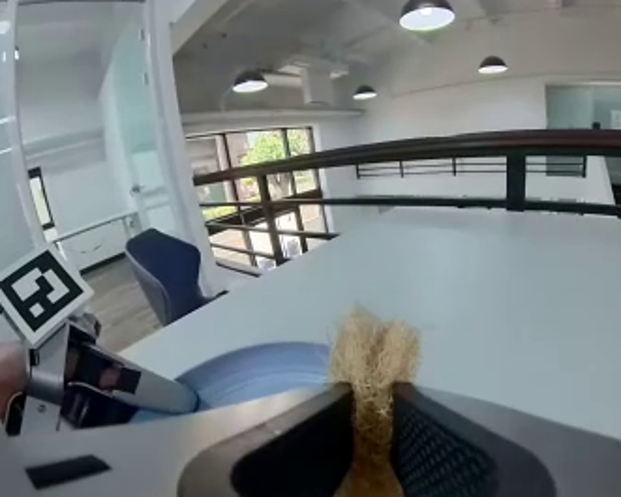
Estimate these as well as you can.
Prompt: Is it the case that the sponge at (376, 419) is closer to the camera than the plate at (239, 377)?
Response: Yes

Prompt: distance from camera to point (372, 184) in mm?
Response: About 7969 mm

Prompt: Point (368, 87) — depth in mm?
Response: About 6011 mm

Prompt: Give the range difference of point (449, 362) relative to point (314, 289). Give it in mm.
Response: About -236 mm

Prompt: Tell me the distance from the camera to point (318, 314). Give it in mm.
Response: About 434 mm

